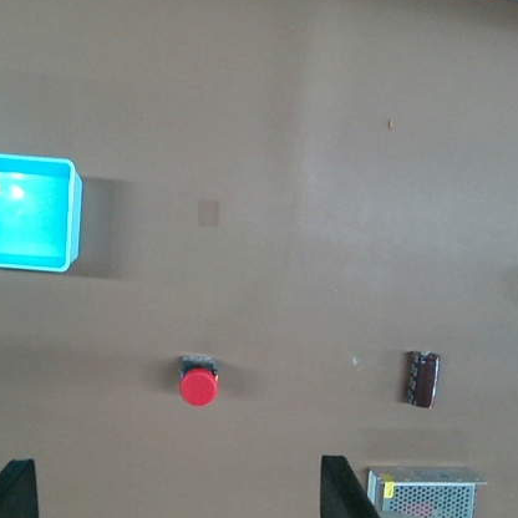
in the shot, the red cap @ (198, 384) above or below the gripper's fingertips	above
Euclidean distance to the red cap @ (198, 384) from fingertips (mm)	325
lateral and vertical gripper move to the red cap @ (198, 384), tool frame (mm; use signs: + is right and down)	-4, 64
